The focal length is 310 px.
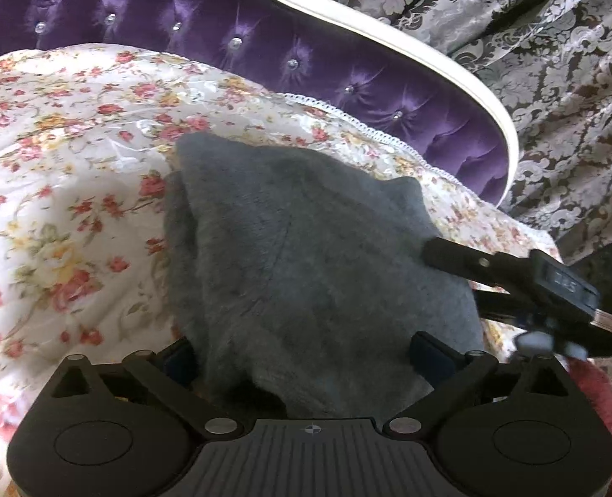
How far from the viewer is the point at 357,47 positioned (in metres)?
0.40

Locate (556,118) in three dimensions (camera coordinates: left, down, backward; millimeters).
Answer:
(-594, -321, -512)

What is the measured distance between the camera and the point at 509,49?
1.180 ft

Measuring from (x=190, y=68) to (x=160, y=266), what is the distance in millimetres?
259

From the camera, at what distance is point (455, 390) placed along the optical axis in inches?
2.67

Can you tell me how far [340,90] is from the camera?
437mm

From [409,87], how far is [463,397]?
506 millimetres

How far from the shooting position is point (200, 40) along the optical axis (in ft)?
1.14

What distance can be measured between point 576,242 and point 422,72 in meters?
0.71

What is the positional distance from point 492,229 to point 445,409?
0.53 meters

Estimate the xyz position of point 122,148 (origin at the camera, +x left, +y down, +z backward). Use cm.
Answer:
(13.1, -7.3, -18.7)

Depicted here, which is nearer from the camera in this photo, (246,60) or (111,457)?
(111,457)

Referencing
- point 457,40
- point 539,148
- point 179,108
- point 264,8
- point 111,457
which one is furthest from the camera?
point 539,148

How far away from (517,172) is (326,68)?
0.56 meters

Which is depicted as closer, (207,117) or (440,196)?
(207,117)

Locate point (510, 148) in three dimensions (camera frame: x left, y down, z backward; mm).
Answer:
(-459, -232, -566)

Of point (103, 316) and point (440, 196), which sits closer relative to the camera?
point (103, 316)

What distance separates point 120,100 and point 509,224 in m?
0.72

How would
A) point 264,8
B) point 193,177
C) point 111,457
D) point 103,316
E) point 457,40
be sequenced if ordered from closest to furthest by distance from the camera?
point 111,457
point 103,316
point 193,177
point 264,8
point 457,40

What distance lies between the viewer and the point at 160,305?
13.6 centimetres

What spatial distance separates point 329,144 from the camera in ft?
1.15

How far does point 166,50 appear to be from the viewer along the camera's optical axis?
340mm

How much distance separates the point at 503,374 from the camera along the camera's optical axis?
74 millimetres
